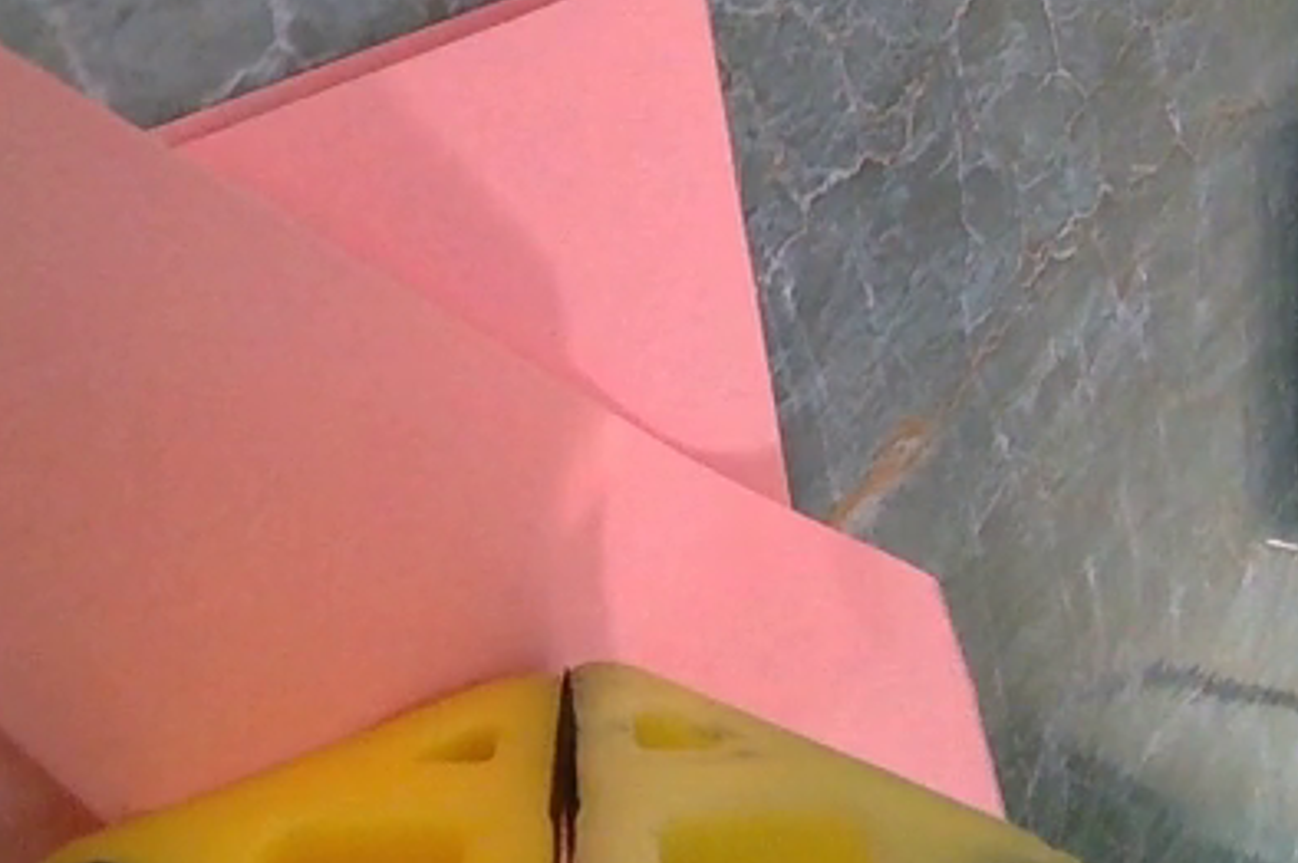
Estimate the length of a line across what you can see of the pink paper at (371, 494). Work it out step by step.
Physical span: about 3.2 cm
Edge pixels: (204, 787), (467, 327)
Apparent span = sqrt((467 - 204)^2 + (787 - 327)^2) = 530 px
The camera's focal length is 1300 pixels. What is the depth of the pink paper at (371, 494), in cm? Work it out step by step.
Depth = focal length * physical span / apparent span = 1300 * 3.2 / 530 = 7.8 cm
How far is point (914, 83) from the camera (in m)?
0.131
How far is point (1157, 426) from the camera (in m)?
0.188
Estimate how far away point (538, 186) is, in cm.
9.3
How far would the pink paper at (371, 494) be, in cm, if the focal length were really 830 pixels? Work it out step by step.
Depth = focal length * physical span / apparent span = 830 * 3.2 / 530 = 5.0 cm
